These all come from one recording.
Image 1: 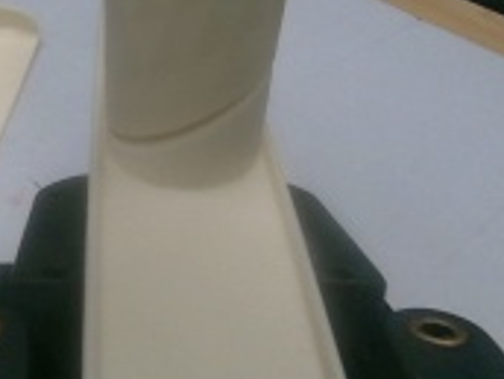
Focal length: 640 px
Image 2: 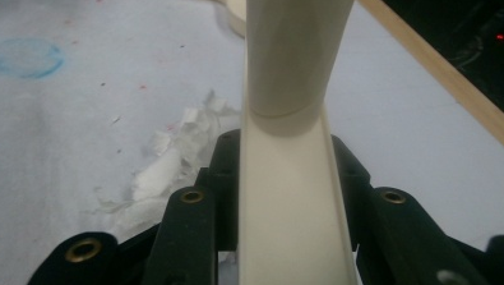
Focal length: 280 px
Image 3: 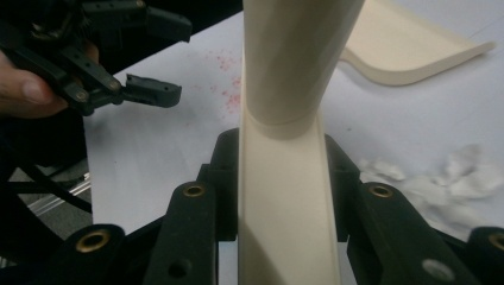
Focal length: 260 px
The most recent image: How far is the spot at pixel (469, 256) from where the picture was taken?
About 0.059 metres.
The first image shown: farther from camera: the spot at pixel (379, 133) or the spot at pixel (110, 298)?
The spot at pixel (379, 133).
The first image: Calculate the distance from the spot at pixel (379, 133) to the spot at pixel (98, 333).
About 0.282 metres.
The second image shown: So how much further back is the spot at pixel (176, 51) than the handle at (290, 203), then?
About 0.168 metres.
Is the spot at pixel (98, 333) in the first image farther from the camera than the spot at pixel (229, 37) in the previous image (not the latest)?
No.
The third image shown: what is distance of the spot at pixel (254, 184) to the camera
About 0.079 metres.
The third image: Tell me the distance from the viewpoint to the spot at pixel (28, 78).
About 0.169 metres.
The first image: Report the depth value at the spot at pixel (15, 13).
About 0.347 metres.
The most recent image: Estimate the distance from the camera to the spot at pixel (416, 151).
About 0.185 metres.
